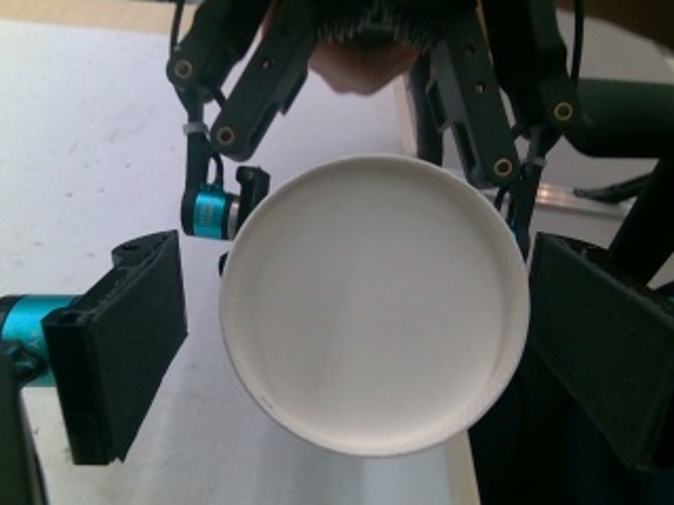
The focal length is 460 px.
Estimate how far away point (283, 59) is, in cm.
13.1
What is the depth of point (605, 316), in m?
0.08
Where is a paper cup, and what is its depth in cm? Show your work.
Position in the image: (373, 289)
Edges: (222, 306), (527, 306)
Size in the image = 527 − 222 = 305 px
True size ≈ 5.8 cm
Depth = focal length × true size / size in the image = 460 × 5.8 / 305 = 8.7 cm
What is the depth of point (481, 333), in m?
0.09
